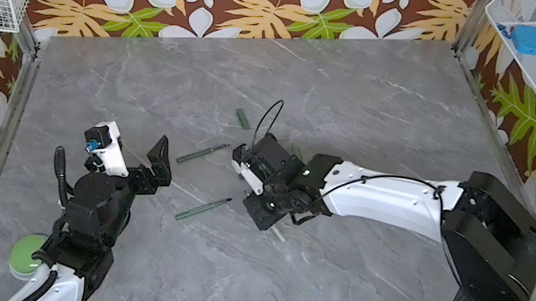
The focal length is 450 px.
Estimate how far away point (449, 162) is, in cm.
101.1
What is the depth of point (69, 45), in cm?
124.6
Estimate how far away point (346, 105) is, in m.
1.104
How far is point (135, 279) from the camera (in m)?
0.849
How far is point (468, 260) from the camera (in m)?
0.473
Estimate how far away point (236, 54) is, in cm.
122.2
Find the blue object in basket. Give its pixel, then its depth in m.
(528, 38), 0.872 m
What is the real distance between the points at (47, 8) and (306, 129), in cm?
73.0
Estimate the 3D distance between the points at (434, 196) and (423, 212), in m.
0.024
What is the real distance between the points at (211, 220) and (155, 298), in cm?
18.0
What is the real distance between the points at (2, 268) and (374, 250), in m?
0.716
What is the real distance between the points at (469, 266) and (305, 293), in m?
0.417
